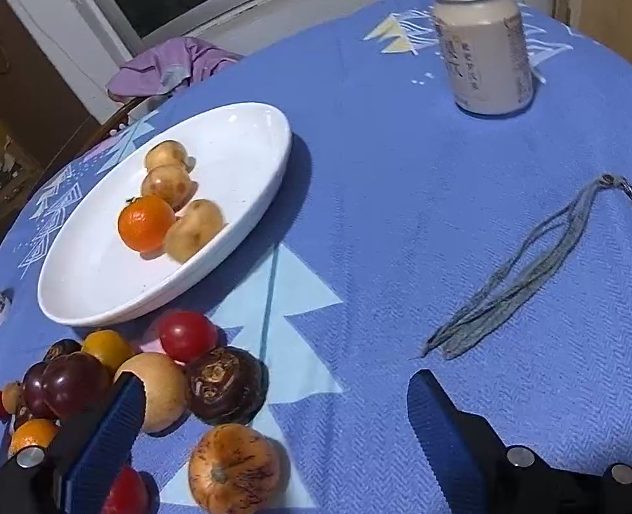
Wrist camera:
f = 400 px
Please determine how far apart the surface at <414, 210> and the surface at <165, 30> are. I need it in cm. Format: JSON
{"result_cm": 150.1}
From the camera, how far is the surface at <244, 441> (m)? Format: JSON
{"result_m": 0.143}
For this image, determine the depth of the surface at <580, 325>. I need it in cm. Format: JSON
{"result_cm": 14.5}
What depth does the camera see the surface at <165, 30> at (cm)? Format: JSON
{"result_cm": 129.1}
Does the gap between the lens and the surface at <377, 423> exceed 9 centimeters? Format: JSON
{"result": true}
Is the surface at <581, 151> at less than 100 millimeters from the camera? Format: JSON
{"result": false}
